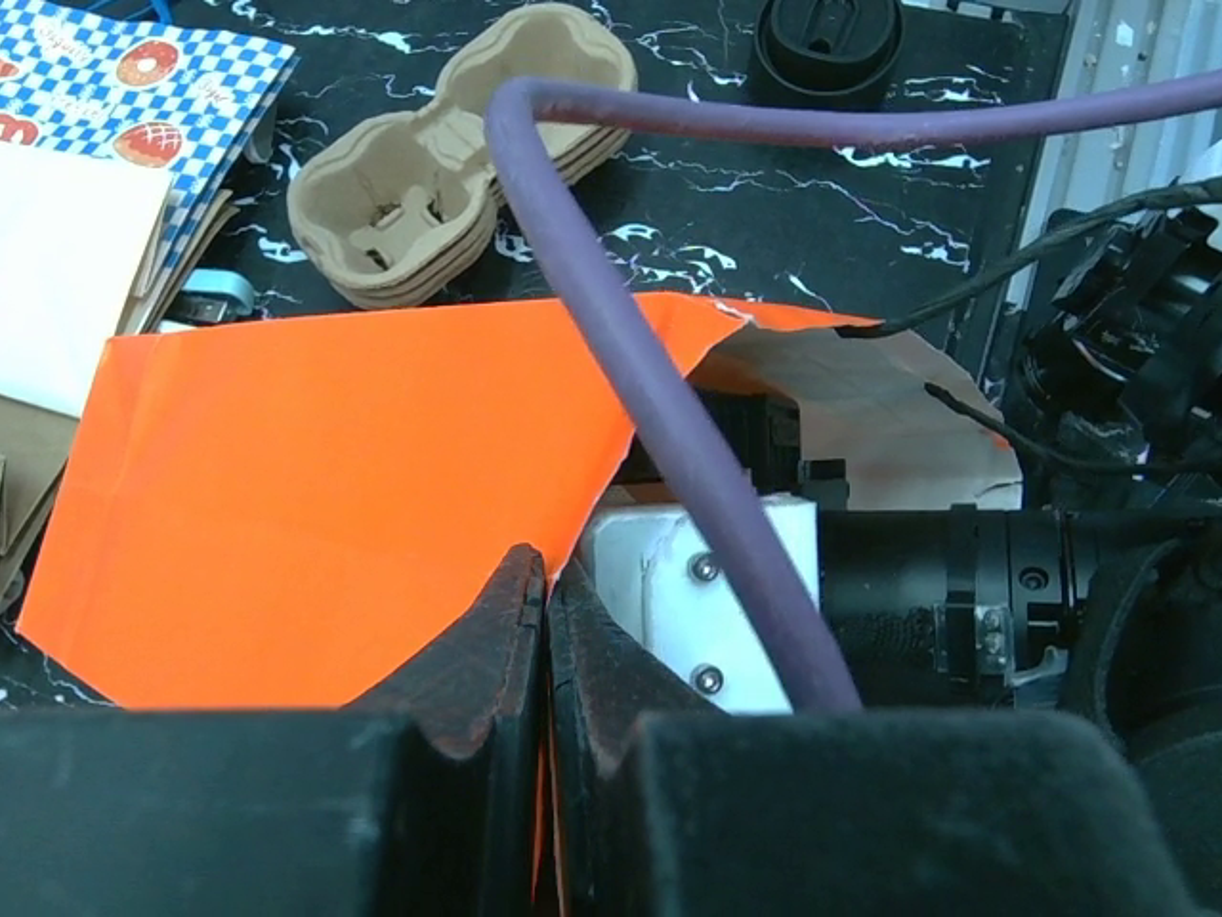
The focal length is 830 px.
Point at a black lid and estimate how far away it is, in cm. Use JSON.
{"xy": [823, 39], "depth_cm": 47.8}
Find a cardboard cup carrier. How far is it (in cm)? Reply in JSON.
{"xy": [396, 201], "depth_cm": 50.6}
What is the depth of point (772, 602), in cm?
9.1
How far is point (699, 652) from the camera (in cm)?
14.8
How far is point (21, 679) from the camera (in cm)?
46.4
